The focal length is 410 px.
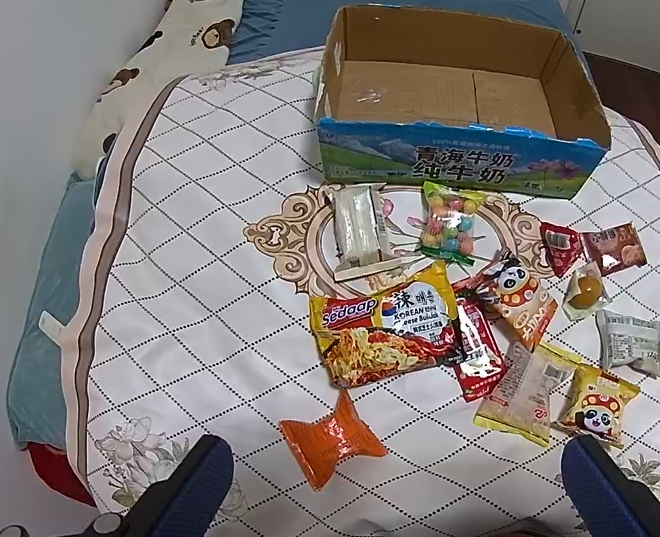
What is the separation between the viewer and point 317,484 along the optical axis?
353 mm

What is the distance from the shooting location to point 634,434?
30.6 centimetres

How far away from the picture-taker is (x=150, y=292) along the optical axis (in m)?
0.435

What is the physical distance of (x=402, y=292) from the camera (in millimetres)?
416

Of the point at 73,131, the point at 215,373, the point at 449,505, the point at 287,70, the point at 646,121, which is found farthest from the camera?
the point at 646,121

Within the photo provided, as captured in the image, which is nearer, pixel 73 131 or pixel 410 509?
pixel 410 509

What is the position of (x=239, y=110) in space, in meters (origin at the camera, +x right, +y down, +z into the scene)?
(-0.124, -0.209, 0.494)

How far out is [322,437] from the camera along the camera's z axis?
1.226ft

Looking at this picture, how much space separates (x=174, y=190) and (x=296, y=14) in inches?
43.25

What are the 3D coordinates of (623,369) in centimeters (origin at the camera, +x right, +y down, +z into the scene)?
(32.5, 10.6, 35.1)

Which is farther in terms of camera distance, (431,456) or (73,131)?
(73,131)

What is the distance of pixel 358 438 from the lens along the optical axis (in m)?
0.370

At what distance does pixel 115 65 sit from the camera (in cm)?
105.1

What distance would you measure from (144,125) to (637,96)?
84.36 inches

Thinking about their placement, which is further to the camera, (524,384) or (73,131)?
(73,131)

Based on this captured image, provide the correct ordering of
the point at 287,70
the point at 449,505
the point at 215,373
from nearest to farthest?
the point at 449,505 < the point at 215,373 < the point at 287,70

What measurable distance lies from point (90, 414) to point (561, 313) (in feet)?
1.854

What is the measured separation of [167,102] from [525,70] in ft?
1.746

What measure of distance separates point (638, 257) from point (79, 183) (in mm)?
1191

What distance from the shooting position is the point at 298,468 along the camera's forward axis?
36.3 centimetres

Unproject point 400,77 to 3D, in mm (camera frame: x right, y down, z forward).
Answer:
(89, -274, 521)

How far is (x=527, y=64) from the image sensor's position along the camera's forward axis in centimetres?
51.4

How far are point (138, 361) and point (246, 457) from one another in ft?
0.547
